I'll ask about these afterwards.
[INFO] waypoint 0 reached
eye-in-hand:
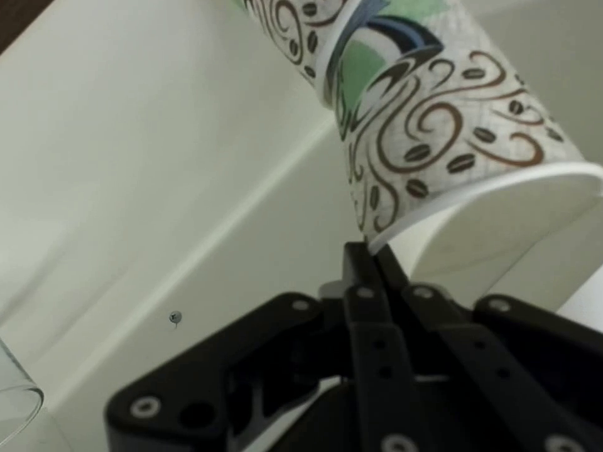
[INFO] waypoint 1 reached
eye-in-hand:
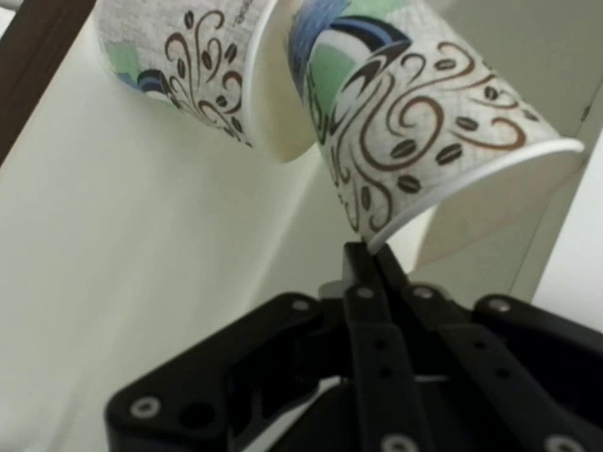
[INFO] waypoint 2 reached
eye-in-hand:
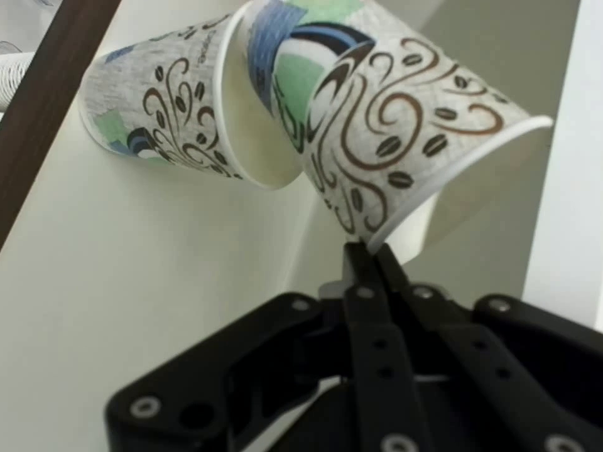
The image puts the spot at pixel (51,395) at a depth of 10.5 inches.
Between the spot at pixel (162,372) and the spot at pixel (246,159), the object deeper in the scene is the spot at pixel (246,159).
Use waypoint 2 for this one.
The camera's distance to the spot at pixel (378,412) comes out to 3.0 inches.
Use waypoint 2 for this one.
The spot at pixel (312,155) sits 6.5 inches from the camera.
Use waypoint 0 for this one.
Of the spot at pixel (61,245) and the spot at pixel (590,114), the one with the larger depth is the spot at pixel (590,114).
